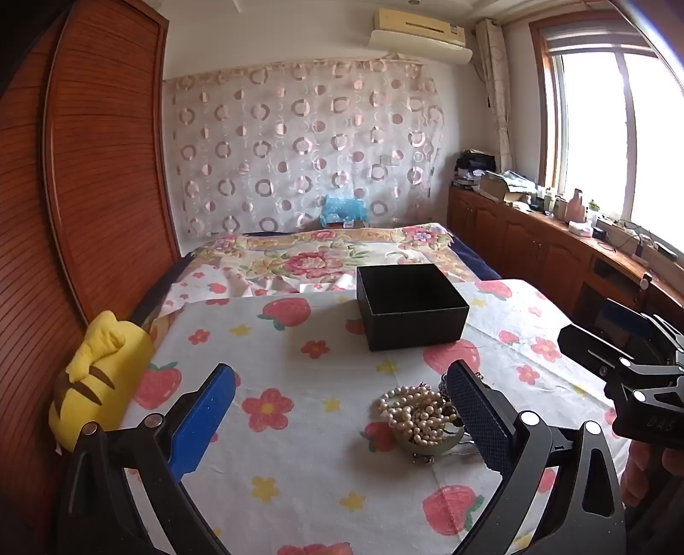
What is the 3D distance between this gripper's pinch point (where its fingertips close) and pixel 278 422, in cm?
15.4

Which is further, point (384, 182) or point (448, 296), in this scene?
point (384, 182)

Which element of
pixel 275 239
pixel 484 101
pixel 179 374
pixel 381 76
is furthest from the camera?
pixel 484 101

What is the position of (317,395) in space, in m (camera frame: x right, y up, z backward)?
(-0.026, -0.112, -0.264)

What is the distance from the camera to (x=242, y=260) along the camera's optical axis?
3.982ft

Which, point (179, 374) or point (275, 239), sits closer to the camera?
point (179, 374)

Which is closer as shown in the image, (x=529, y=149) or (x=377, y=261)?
(x=377, y=261)

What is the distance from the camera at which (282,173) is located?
191.2cm

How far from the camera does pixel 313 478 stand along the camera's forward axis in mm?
182

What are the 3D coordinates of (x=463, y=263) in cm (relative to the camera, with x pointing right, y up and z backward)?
(58.9, 13.1, -117.8)

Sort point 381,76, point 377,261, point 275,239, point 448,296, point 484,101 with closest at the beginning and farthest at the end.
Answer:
1. point 448,296
2. point 377,261
3. point 275,239
4. point 381,76
5. point 484,101

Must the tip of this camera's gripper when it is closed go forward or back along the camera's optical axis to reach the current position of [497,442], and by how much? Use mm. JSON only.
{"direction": "back", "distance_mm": 71}

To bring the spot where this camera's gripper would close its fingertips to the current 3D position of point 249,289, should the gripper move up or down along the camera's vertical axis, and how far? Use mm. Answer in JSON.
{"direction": "up", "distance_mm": 39}

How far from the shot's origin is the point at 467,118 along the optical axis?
180.5 centimetres

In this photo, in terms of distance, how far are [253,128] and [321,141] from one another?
555 mm

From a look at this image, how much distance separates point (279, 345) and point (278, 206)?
1.918 metres

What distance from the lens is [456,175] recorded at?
6.722 ft

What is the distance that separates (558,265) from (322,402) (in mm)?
1484

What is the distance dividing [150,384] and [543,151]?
7.703ft

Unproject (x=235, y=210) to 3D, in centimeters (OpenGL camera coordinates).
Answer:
(-88.0, 66.4, -199.4)

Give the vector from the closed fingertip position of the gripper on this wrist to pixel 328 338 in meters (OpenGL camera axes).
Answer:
(-0.017, -0.029, -0.214)

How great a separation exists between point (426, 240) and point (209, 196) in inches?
67.95

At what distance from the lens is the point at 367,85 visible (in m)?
1.622

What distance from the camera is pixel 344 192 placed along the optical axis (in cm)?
208.6

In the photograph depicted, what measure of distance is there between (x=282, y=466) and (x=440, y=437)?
14.0cm

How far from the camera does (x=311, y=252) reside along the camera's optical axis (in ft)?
4.299

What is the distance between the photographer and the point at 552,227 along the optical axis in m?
1.086
